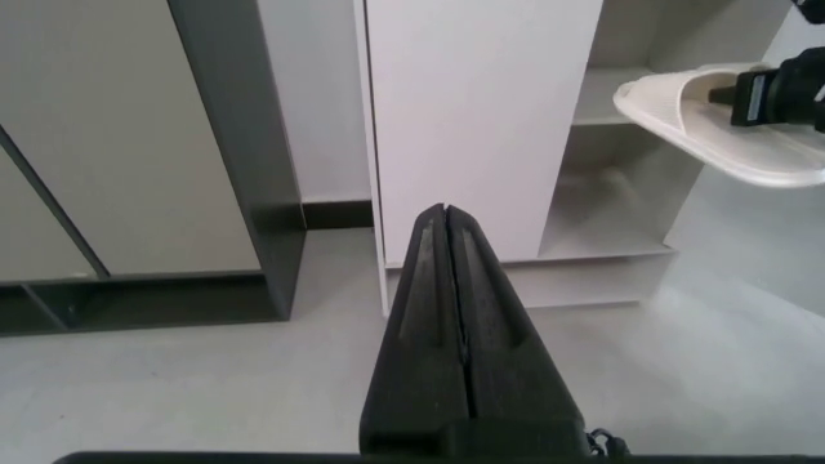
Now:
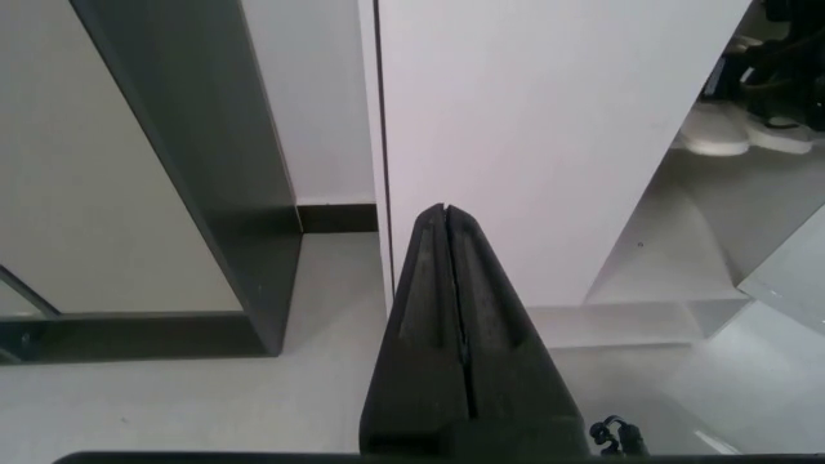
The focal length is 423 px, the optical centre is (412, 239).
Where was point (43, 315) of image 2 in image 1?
[96, 276]
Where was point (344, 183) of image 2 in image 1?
[343, 183]
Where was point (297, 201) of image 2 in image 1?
[302, 199]
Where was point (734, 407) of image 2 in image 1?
[675, 349]
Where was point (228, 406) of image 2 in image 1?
[244, 361]
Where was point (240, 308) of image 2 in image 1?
[259, 268]
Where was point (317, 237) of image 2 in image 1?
[318, 233]
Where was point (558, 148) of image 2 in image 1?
[497, 112]
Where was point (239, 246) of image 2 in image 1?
[260, 213]
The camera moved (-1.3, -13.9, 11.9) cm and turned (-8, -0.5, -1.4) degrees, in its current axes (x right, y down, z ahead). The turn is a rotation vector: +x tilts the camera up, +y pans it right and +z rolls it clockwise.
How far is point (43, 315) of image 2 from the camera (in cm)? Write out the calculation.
In image 1: (96, 276)
Lens distortion: small
Corrected for the turn = (96, 276) rotated by (8, 0.5, 1.4) degrees = (102, 209)
Shift in y = 209 - 315 = -106 px
Pixels from centre = 209 - 239 = -30 px
Depth = (focal length × move down - pixels from centre × move ahead) / shift = (423 × (-13.9) - (-30) × 11.9) / (-106) = (-5879.7 - (-357)) / (-106) = -5522.7 / (-106) = 52.1 cm
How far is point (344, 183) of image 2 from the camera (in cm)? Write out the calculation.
In image 1: (343, 183)
Lens distortion: small
Corrected for the turn = (343, 183) rotated by (8, 0.5, 1.4) degrees = (347, 120)
Shift in y = 120 - 183 = -63 px
Pixels from centre = 120 - 239 = -119 px
Depth = (focal length × move down - pixels from centre × move ahead) / shift = (423 × (-13.9) - (-119) × 11.9) / (-63) = (-5879.7 - (-1416.1)) / (-63) = -4463.6 / (-63) = 70.9 cm
